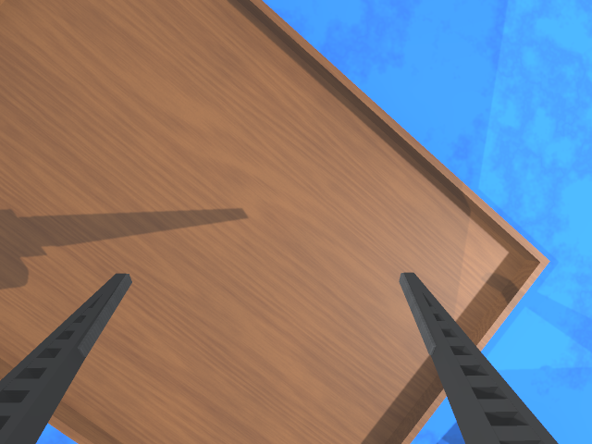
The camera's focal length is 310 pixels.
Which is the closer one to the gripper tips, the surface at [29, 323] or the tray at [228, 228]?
The tray.
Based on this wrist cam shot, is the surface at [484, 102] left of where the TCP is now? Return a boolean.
False
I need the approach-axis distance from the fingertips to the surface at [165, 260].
3.4 centimeters.
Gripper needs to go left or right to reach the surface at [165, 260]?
Left.
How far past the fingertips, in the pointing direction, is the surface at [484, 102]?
9.5 centimeters.
